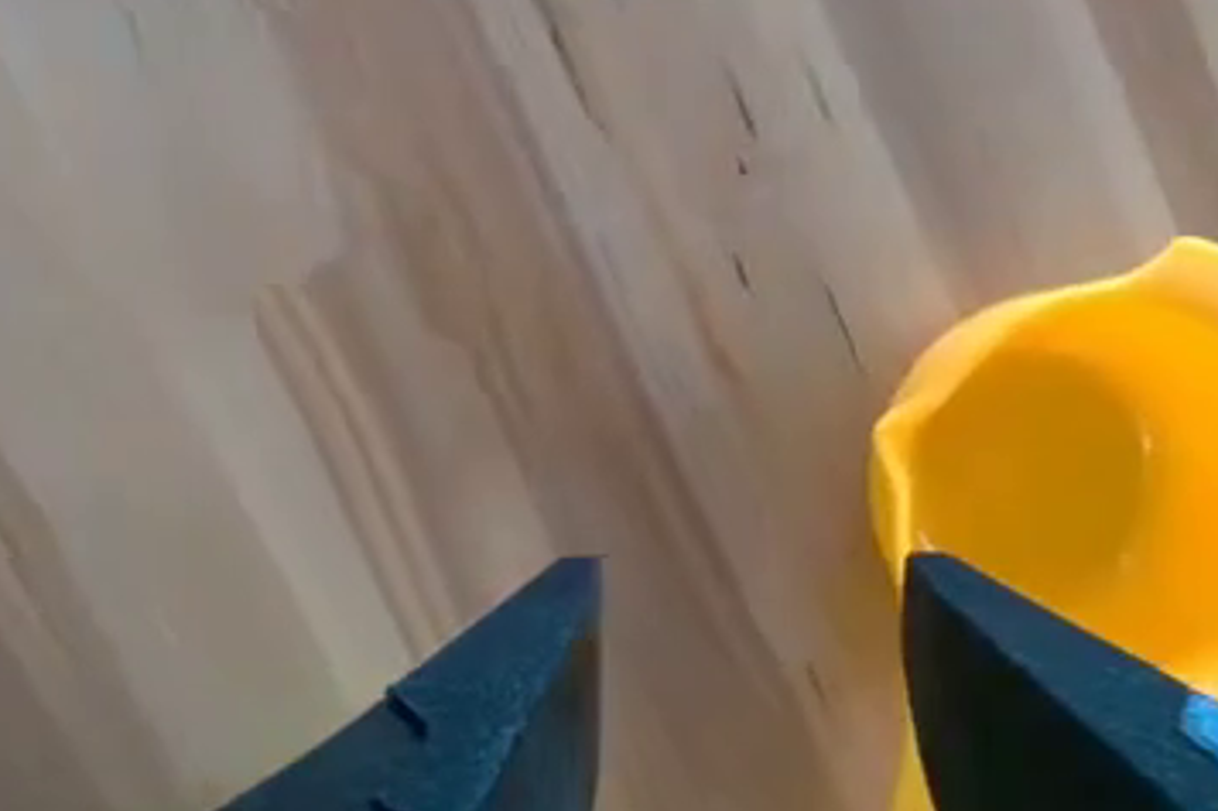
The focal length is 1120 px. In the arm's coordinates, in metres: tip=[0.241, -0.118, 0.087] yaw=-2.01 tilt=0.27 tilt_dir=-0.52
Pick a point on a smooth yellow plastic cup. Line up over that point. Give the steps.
Smooth yellow plastic cup: pixel (1106, 436)
Going straight down, the gripper lands at: (706, 461)
Offset right in the picture ≈ 0.075 m
Offset up in the picture ≈ 0.005 m
Picture right, in the arm's axes = (cos(yaw), sin(yaw)) = (cos(-2.01), sin(-2.01)) = (-0.425, -0.905)
Picture up, in the arm's axes = (-sin(yaw), cos(yaw)) = (0.905, -0.425)
Move = offset right × picture right + offset up × picture up = 0.075 × (-0.425, -0.905) + 0.005 × (0.905, -0.425) = (-0.027, -0.070) m
Target = tip + move = (0.241, -0.118) + (-0.027, -0.070) = (0.214, -0.188) m
Distance to move = √((-0.027)² + (-0.070)²) = 0.075 m
Already lined up (within 0.02 m)? 0.075 ≥ 0.02, so no
